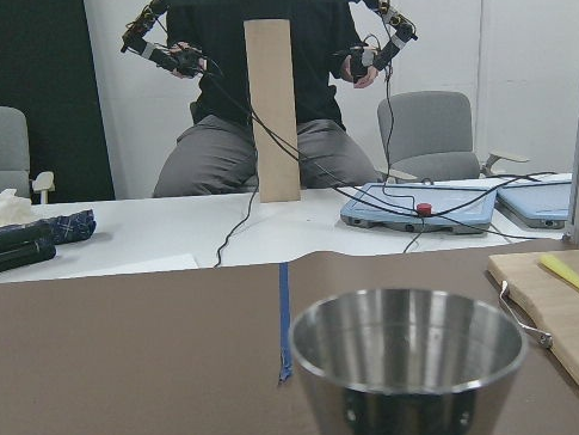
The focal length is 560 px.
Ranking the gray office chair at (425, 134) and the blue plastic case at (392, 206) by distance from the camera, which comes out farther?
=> the gray office chair
